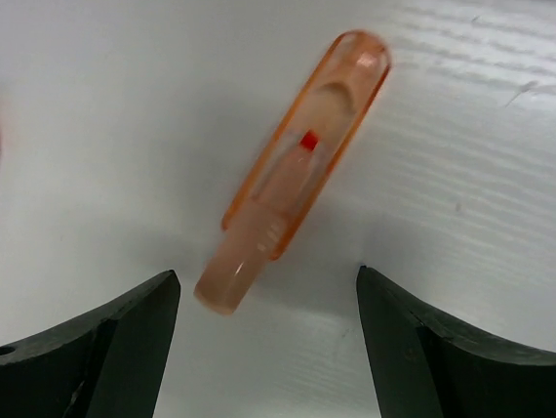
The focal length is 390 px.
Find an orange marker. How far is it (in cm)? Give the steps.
Location: (277, 193)
Edges: (209, 307), (373, 35)
Apparent size = √((373 − 209)² + (307 − 35)²) = 318 px
Real size ≈ 11.8 cm
Depth = focal length × real size ÷ apparent size = 390 × 11.8 ÷ 318 = 14.5 cm
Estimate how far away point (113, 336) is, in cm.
9.1
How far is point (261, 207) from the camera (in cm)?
14.4
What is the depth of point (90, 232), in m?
0.171
